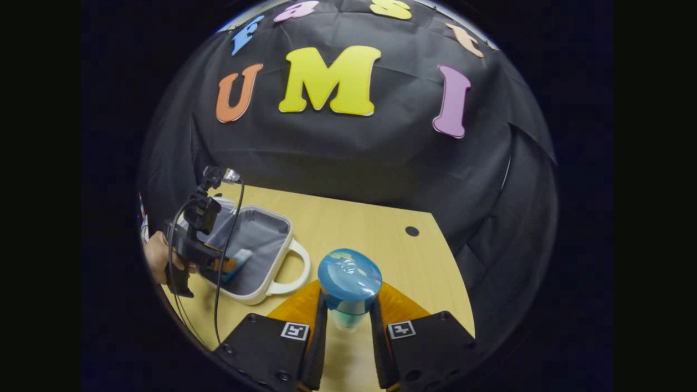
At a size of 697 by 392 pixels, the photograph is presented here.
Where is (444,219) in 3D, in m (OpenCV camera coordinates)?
(0.450, 0.123, 0.727)

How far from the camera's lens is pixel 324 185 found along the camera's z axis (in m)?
0.669

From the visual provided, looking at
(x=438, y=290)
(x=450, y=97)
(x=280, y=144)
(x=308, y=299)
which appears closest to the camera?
(x=308, y=299)

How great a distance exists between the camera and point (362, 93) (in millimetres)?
471

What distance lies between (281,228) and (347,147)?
1.188 feet

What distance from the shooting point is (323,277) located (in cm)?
8.9

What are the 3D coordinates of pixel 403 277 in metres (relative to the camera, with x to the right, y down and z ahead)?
(0.137, 0.231, 0.377)

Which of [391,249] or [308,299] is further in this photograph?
[391,249]

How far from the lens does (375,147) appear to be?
0.560m

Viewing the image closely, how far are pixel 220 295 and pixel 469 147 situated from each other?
94.6 cm

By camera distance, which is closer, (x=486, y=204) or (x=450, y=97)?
(x=450, y=97)

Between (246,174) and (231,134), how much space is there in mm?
230

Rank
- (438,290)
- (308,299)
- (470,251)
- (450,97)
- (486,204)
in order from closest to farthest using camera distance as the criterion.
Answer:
(308,299) → (438,290) → (450,97) → (486,204) → (470,251)

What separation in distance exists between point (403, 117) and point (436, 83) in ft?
0.662

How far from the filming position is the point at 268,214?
1.515 ft

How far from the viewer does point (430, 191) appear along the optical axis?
0.654m

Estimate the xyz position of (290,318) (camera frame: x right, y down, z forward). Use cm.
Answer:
(-3.4, 8.0, 7.3)

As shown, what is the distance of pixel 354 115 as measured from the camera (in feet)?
1.686

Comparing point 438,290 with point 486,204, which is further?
point 486,204

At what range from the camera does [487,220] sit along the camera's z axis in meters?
0.722

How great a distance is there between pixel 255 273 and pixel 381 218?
0.454 m

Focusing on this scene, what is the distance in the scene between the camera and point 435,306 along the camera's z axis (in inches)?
11.49

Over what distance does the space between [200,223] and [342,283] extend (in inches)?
10.65
